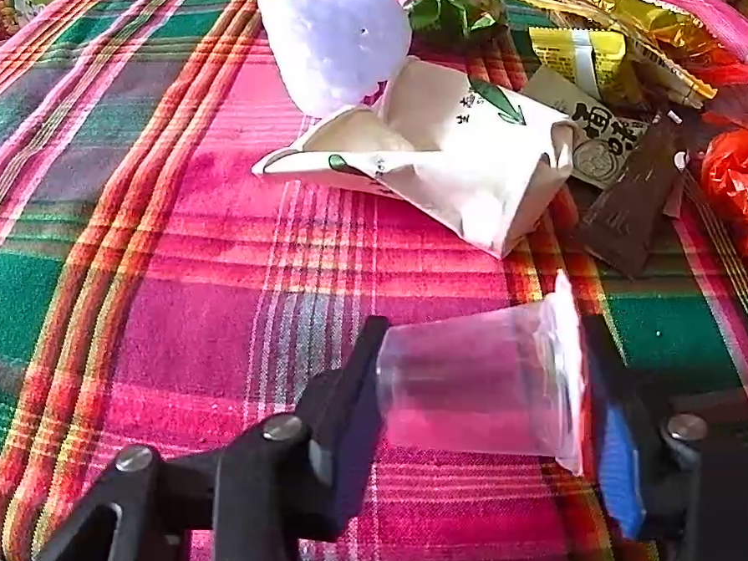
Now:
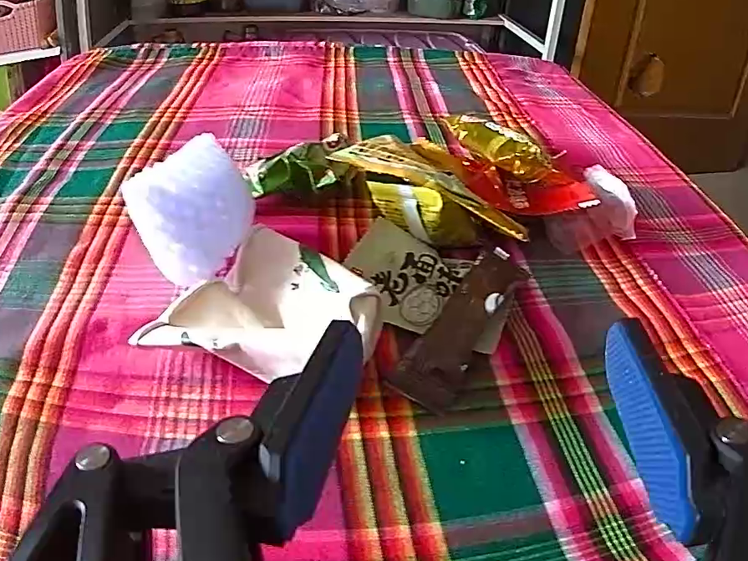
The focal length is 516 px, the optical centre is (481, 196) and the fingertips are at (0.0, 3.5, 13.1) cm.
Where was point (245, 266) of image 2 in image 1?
[395, 99]
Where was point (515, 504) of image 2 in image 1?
[716, 385]
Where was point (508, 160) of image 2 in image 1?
[668, 31]
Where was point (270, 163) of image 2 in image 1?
[418, 0]
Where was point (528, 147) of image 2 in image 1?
[691, 19]
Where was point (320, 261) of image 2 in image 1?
[498, 91]
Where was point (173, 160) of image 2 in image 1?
out of view
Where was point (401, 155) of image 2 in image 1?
out of view
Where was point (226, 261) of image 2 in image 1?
[378, 86]
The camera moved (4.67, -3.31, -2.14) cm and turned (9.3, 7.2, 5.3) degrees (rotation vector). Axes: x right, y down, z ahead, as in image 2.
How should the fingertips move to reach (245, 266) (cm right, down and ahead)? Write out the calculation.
Match in image 1: (395, 99)
Lens distortion: too large to triangulate
Estimated depth ≈ 21.0 cm
Right of the camera ≈ -10.5 cm
Down from the camera ≈ 3.1 cm
Offset = (right, down, depth) − fingertips = (-10.5, 3.1, 21.0) − (0.0, 3.5, 13.1) = (-10.5, -0.4, 7.9) cm
Between the fingers? no
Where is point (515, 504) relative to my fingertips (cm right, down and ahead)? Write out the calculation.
Match in image 1: (716, 385)
Lens distortion: too large to triangulate
Estimated depth ≈ 15.2 cm
Right of the camera ≈ 1.1 cm
Down from the camera ≈ 10.4 cm
Offset = (right, down, depth) − fingertips = (1.1, 10.4, 15.2) − (0.0, 3.5, 13.1) = (1.1, 6.9, 2.1) cm
Between the fingers? no
